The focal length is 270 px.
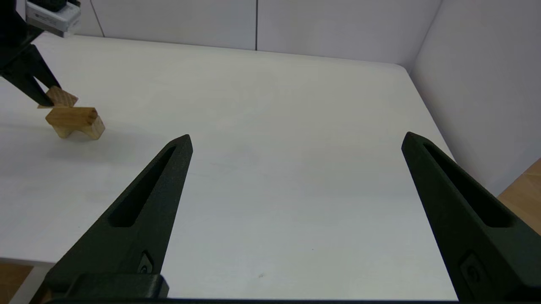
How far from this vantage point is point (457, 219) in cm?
8.0

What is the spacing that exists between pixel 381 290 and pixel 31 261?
0.35 m

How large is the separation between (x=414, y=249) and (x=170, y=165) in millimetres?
304

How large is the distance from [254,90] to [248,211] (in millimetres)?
264

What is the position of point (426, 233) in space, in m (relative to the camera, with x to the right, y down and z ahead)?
(0.184, 0.094, 0.321)

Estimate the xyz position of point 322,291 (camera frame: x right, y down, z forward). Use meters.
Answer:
(0.051, 0.136, 0.267)

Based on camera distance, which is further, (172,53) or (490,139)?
(172,53)

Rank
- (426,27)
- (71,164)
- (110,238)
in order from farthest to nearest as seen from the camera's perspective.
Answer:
1. (426,27)
2. (71,164)
3. (110,238)

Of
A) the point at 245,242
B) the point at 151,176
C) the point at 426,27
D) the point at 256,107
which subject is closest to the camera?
the point at 151,176

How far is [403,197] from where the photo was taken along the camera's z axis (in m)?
0.35

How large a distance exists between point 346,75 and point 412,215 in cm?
33.9

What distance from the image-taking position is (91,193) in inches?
12.97

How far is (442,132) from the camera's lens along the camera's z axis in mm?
489

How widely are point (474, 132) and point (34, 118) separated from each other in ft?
2.23

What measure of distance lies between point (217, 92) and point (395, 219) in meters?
0.36

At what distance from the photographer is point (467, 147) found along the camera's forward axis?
1.393ft

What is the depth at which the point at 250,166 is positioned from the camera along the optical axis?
0.38 metres

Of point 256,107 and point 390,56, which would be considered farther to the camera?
point 390,56

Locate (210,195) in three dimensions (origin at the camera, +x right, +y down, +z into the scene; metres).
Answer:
(-0.075, 0.052, 0.339)

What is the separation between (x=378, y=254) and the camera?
298 mm

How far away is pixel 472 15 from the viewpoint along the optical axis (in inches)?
17.30

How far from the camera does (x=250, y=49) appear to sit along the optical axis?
0.62 m

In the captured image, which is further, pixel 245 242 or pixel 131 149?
pixel 131 149
